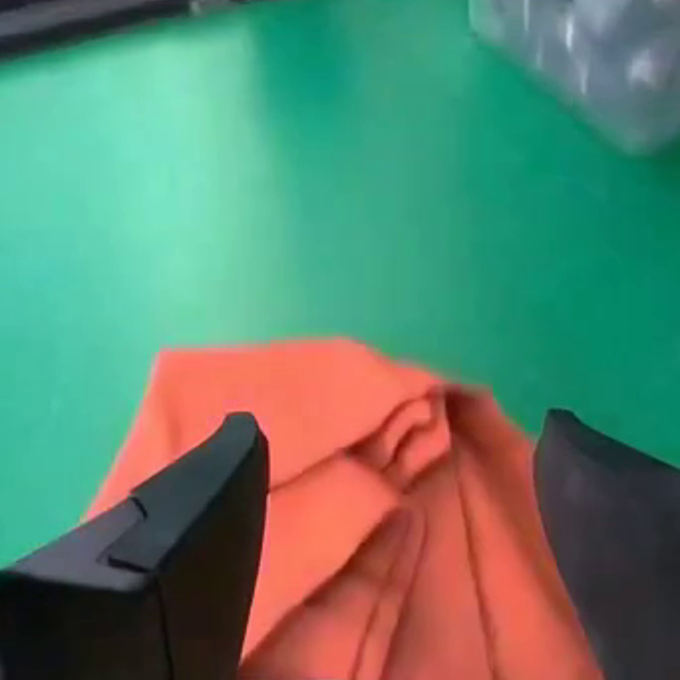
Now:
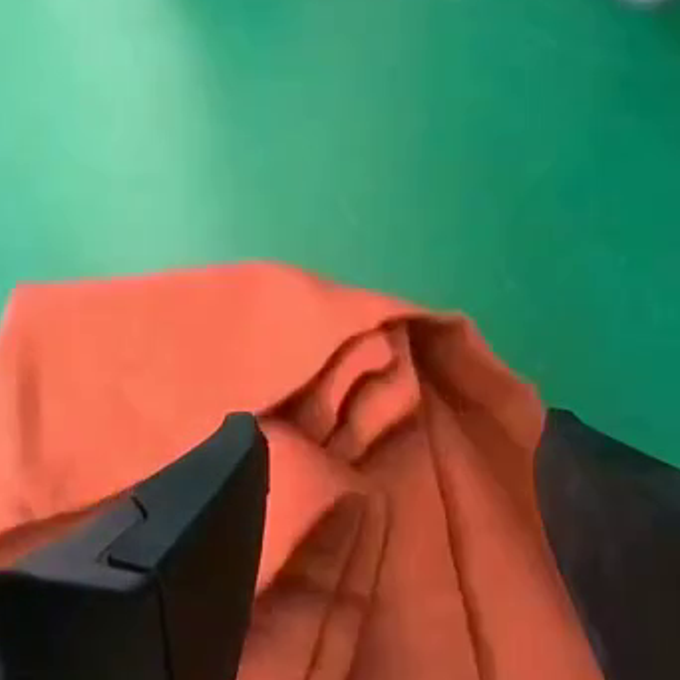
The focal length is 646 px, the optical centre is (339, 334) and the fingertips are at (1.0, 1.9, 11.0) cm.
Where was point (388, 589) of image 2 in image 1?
[423, 583]
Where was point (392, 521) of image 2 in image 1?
[428, 531]
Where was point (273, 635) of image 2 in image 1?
[336, 607]
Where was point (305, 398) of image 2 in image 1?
[371, 441]
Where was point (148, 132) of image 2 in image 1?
[253, 237]
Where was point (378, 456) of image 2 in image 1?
[421, 485]
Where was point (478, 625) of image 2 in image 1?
[490, 621]
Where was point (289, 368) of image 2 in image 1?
[360, 419]
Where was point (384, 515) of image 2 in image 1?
[423, 526]
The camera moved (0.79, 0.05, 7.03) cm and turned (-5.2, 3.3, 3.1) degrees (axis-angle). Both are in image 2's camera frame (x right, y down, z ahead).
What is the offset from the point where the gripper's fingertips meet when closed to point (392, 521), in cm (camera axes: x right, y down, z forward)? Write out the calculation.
Same point in image 1: (428, 531)
Lens distortion: small
With the camera's turn undone = (428, 531) rotated by (5.2, -3.3, -3.1) degrees = (397, 464)
Shift in y = 464 − 521 = -57 px
Pixels from centre = 464 − 334 = 130 px
Depth = (focal length × move down − pixels from centre × move ahead) / shift = (646 × 0.05 − 130 × 7.03) / (-57) = (32.3 − 913.9) / (-57) = -881.6 / (-57) = 15.5 cm
Right of the camera = (x − centre x) × depth / focal length = (392 − 339) × 15.5 / 646 = 1.3 cm
Down from the camera = (y − centre y) × depth / focal length = (521 − 334) × 15.5 / 646 = 4.5 cm
Offset = (right, down, depth) − fingertips = (1.3, 4.5, 15.5) − (1.0, 1.9, 11.0) = (0.3, 2.6, 4.5) cm
Between the fingers? no
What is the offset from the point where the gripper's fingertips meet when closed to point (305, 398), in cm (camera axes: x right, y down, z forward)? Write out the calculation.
Same point in image 1: (371, 441)
Lens distortion: small
With the camera's turn undone = (371, 441) rotated by (5.2, -3.3, -3.1) degrees = (338, 381)
Shift in x = 338 − 305 = 33 px
Pixels from centre = 338 − 339 = -1 px
Depth = (focal length × move right − pixels from centre × move ahead) / shift = (646 × 0.79 − (-1) × 7.03) / 33 = (510.34 − (-7.03)) / 33 = 517.37 / 33 = 15.7 cm
Right of the camera = (x − centre x) × depth / focal length = (305 − 339) × 15.7 / 646 = -0.8 cm
Down from the camera = (y − centre y) × depth / focal length = (398 − 334) × 15.7 / 646 = 1.6 cm
Offset = (right, down, depth) − fingertips = (-0.8, 1.6, 15.7) − (1.0, 1.9, 11.0) = (-1.8, -0.3, 4.7) cm
Between the fingers? no
